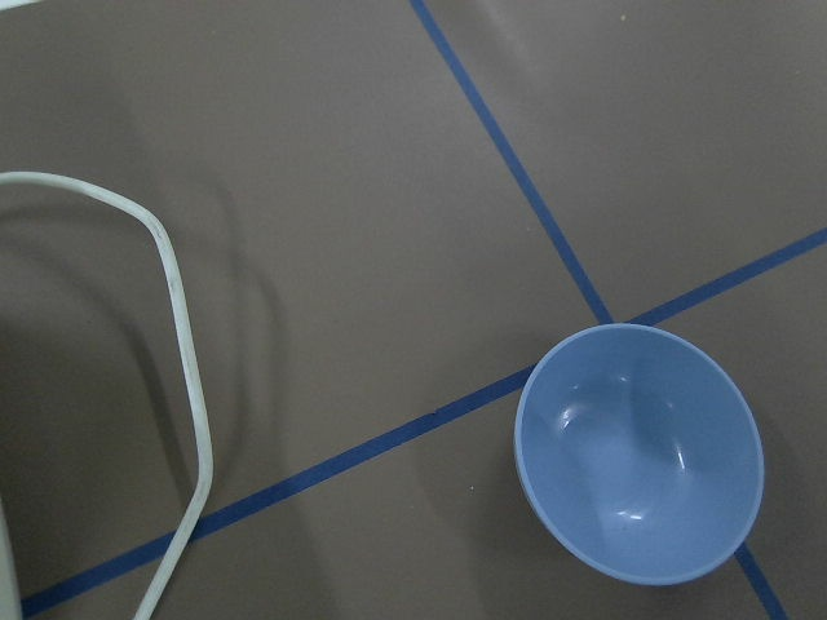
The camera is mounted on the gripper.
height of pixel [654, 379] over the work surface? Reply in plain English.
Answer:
Measured up from the work surface, pixel [654, 379] is at 15mm.
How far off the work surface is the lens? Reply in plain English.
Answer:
The camera is 319mm above the work surface.
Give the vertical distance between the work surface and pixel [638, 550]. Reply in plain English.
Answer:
Relative to the work surface, the height of pixel [638, 550] is 19mm.
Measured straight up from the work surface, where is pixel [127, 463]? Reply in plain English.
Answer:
Relative to the work surface, the height of pixel [127, 463] is 0mm.
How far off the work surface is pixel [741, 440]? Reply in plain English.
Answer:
Measured up from the work surface, pixel [741, 440] is at 33mm.
